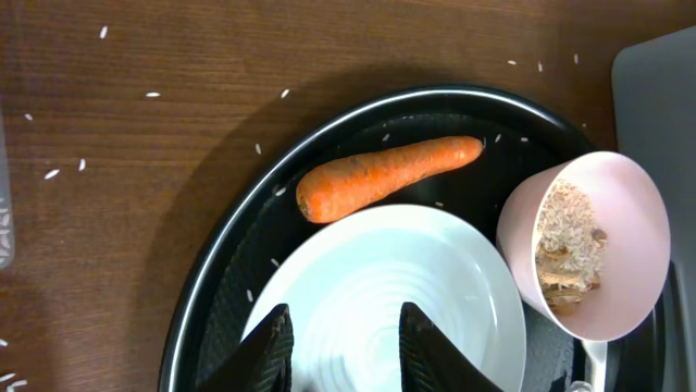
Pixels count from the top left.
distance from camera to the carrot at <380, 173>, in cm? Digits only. 19.6
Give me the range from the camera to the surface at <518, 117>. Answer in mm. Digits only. 248
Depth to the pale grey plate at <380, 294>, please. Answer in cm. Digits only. 22.2
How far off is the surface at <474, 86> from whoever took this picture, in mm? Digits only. 230
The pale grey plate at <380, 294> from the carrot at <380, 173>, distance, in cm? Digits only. 7.9
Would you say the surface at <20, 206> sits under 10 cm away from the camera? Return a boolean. False
